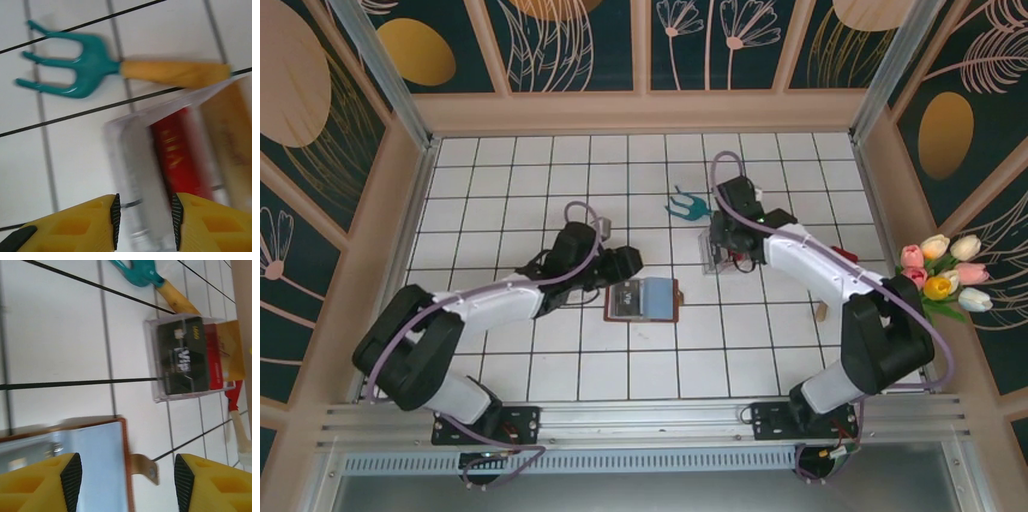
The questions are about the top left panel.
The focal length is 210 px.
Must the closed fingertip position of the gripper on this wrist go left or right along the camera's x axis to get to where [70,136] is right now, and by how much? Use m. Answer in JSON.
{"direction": "left", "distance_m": 0.068}

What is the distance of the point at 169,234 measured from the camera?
0.19 m

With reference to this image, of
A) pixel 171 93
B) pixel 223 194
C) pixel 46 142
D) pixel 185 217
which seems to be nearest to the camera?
pixel 185 217

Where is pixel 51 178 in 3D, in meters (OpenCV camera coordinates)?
(-0.078, 0.055, 0.222)

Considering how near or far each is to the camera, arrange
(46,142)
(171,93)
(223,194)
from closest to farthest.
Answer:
(223,194), (171,93), (46,142)

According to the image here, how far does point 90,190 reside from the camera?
0.21 m

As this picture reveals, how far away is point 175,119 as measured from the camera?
149 millimetres

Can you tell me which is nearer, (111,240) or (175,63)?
(111,240)

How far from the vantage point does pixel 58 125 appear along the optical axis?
228mm

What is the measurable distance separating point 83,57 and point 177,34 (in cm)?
10.1

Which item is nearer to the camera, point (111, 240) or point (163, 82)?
point (111, 240)

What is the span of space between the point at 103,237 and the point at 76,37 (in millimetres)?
215

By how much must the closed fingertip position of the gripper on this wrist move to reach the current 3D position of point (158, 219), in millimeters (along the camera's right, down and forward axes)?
(21, 52, 99)

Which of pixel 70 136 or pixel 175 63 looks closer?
pixel 175 63

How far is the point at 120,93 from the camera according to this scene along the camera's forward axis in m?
0.22

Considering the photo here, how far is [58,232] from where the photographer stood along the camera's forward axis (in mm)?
69

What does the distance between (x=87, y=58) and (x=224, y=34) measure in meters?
0.14

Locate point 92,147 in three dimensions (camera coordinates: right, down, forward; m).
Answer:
(-0.034, 0.022, 0.216)

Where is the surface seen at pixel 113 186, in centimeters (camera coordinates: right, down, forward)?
(-1.1, 5.9, 20.5)

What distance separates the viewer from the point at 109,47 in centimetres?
22.7

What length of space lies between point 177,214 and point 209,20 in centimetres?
19.8

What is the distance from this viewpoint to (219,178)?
0.18 m

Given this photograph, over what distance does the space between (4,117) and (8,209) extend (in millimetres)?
101

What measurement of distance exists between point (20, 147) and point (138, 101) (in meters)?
0.14

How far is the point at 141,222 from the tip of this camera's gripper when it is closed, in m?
0.12

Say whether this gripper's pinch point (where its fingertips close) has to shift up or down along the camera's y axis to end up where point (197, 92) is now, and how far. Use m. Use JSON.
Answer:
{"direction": "up", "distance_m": 0.066}

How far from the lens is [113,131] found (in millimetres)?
213
